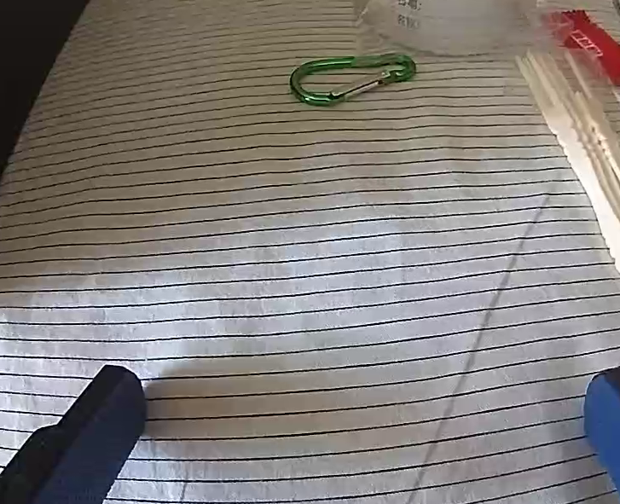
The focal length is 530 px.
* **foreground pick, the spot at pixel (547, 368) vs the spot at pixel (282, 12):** The spot at pixel (547, 368)
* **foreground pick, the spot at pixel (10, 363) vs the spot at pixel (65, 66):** The spot at pixel (10, 363)
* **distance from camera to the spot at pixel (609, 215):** 0.129 m
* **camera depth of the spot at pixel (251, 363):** 0.118 m
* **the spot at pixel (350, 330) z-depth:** 0.121 m
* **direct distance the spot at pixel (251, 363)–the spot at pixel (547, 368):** 0.068 m
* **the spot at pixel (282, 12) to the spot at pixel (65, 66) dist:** 0.093 m
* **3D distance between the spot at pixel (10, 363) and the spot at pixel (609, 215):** 0.168 m
